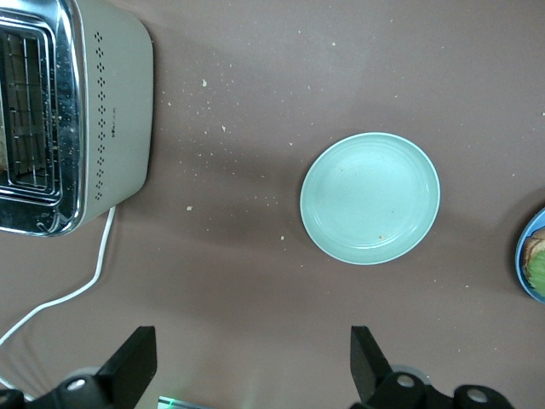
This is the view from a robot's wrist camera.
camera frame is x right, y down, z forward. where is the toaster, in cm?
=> (-17.2, -13.1, 28.3)
